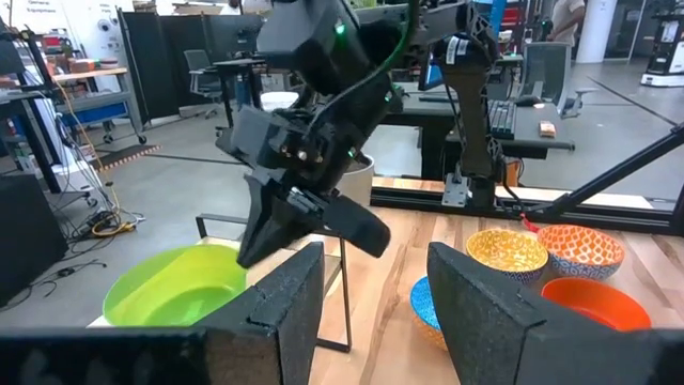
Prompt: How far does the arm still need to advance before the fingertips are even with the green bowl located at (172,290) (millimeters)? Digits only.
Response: 191

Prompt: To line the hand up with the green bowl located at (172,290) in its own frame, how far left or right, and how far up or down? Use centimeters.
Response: 18.2 left, 14.8 down

